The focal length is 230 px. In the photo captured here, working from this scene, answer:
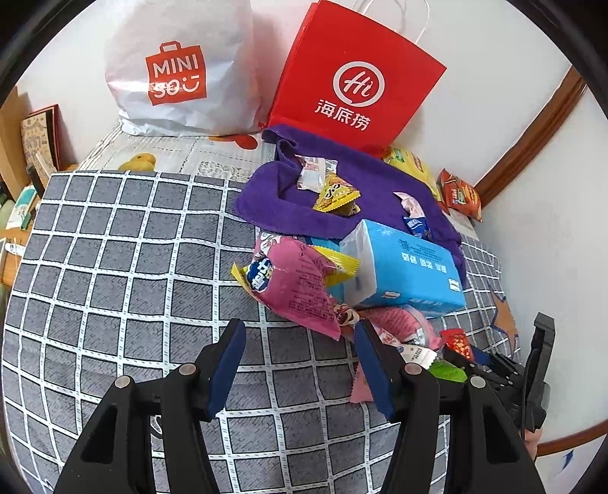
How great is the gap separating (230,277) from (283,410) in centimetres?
12.9

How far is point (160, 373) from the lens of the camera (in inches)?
5.70

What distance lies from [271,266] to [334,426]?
5.85 inches

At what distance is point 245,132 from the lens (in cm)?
35.3

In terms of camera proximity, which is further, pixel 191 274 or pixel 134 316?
pixel 191 274

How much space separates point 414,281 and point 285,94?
32.8 cm

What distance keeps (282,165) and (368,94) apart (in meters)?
0.205

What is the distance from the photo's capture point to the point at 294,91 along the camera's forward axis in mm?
295

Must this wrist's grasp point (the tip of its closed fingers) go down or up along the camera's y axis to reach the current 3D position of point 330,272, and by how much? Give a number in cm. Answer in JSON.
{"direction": "up", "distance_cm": 2.8}

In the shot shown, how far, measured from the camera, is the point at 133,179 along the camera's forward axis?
208mm

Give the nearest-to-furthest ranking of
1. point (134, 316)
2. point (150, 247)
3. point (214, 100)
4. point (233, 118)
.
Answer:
point (134, 316) → point (150, 247) → point (214, 100) → point (233, 118)

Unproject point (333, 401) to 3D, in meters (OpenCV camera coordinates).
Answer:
(0.029, 0.121, 0.180)

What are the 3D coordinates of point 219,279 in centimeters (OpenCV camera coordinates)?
(-7.5, 1.4, 20.9)

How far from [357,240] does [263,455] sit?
22.6 cm

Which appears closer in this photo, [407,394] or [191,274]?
[407,394]

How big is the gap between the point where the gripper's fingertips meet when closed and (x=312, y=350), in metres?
0.086

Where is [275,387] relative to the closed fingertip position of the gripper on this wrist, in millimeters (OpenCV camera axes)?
(-20, 67, 43)

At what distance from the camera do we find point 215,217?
0.234 metres

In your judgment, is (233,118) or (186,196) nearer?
(186,196)

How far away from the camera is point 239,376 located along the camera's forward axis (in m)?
0.169

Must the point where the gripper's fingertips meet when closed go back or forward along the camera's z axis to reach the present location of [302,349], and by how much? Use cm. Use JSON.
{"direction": "forward", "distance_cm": 7.0}

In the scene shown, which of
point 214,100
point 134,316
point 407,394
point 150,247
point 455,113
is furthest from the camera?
point 455,113

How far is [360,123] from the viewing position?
342 millimetres

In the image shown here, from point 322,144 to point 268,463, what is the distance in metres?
0.441

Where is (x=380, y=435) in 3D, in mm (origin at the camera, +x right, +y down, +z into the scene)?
(78, 166, 172)

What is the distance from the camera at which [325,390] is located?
0.604ft

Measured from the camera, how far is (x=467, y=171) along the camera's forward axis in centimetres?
54.7
